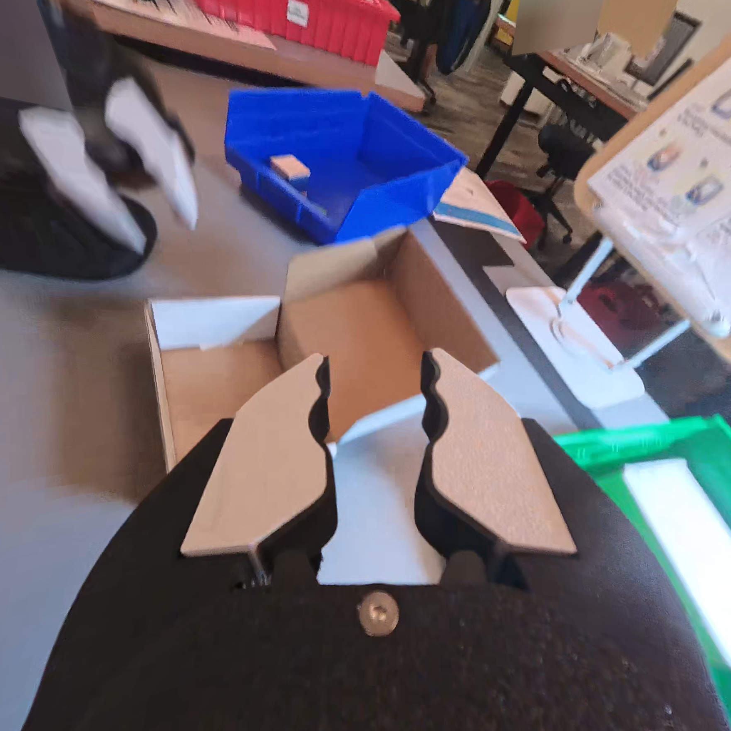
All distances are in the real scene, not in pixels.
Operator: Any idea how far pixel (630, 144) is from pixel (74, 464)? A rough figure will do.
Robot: 0.65 metres
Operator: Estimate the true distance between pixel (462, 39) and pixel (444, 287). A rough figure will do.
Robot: 3.85 metres
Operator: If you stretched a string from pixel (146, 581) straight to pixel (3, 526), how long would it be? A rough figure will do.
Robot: 0.24 metres
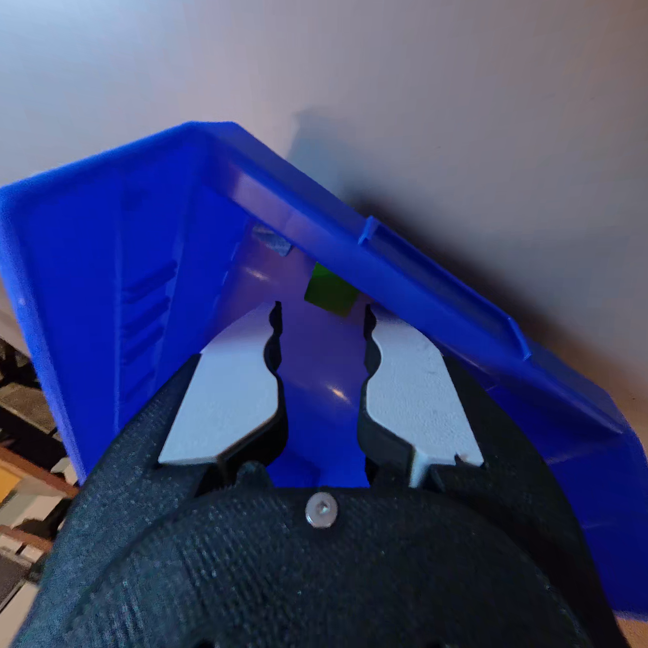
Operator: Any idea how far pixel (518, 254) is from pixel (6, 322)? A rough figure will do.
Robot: 0.47 metres
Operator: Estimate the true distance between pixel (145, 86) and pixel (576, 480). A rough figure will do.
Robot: 0.26 metres
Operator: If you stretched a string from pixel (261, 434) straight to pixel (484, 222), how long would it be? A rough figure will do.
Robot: 0.13 metres
